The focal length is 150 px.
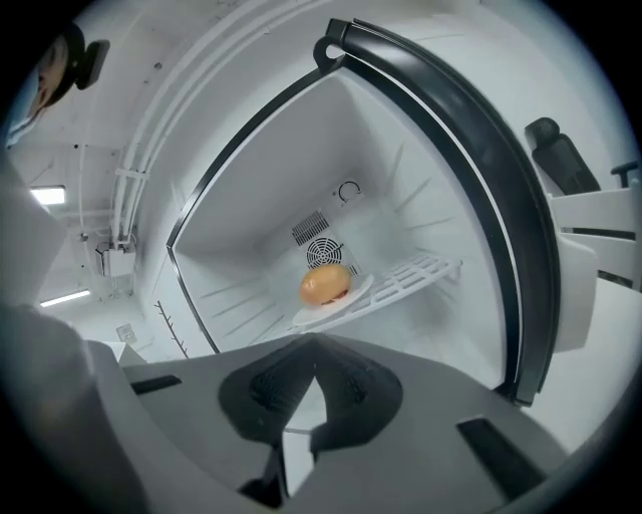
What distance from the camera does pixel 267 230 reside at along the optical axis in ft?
1.23

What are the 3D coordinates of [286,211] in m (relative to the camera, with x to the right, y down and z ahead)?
(-0.075, -0.109, 0.340)

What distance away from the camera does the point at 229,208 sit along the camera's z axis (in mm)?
221

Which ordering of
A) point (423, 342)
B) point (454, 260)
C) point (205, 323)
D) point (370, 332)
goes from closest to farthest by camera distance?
point (454, 260), point (205, 323), point (423, 342), point (370, 332)

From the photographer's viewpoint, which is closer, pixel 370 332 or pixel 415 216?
pixel 415 216

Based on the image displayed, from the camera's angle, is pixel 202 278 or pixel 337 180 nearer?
pixel 202 278

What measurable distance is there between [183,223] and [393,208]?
358mm

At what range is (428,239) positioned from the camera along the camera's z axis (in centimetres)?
18.0

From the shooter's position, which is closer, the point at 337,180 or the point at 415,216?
the point at 415,216

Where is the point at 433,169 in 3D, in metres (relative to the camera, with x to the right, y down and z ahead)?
(0.093, -0.072, 0.095)

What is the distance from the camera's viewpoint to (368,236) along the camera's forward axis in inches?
12.08

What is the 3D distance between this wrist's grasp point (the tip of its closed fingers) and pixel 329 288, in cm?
12.4

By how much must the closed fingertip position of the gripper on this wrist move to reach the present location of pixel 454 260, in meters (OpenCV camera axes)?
(0.154, -0.051, 0.024)

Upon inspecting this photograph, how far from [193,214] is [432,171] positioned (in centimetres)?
29.2

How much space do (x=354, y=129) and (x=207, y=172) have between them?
20.8 centimetres

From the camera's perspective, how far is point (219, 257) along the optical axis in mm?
298

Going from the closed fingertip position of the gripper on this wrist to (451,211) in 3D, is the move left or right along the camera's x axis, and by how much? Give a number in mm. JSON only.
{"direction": "right", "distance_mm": 122}

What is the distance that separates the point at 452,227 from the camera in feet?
0.37

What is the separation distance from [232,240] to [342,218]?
25.3 cm

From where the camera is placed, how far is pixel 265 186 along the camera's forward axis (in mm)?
222

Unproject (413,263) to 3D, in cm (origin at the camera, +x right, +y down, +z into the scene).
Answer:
(15.0, 0.8, 21.6)

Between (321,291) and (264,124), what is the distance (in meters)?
0.23

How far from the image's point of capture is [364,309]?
0.531 ft

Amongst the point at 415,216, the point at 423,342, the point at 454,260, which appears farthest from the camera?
the point at 423,342

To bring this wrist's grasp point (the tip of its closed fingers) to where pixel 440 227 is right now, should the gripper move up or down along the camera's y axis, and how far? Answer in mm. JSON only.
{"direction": "up", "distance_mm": 86}

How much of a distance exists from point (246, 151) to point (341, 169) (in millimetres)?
192

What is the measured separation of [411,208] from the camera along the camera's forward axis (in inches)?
7.10
